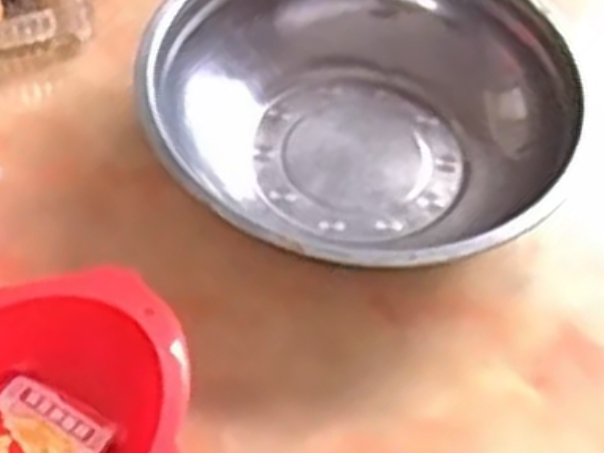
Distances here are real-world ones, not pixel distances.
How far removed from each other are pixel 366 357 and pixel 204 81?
205 millimetres

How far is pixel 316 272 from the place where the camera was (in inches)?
27.47

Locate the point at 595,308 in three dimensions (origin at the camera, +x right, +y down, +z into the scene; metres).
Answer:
(0.169, 0.048, 0.697)

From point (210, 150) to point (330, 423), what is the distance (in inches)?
7.34

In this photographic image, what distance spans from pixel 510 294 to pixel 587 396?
0.08 metres

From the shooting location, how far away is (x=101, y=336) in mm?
614

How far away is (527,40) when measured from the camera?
724mm

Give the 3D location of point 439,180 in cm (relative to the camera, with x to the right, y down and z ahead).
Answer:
(8.5, -2.8, 74.6)

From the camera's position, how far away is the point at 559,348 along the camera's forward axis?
0.67m

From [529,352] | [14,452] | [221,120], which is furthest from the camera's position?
[221,120]

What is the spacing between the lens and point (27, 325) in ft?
2.01

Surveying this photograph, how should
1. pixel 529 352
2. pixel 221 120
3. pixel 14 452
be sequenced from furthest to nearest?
1. pixel 221 120
2. pixel 529 352
3. pixel 14 452

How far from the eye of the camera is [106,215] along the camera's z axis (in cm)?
71.4

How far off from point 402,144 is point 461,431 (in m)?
0.21

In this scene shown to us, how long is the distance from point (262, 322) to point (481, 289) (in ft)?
0.43

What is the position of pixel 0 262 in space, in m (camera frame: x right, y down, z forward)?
(-0.171, 0.021, 0.676)

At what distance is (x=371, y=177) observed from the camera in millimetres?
745

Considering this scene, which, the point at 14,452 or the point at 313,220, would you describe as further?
the point at 313,220

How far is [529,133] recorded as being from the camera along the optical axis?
0.72 meters

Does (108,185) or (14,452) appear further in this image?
(108,185)

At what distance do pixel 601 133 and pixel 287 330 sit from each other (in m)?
0.37

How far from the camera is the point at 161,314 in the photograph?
622 millimetres

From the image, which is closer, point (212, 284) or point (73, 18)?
point (212, 284)
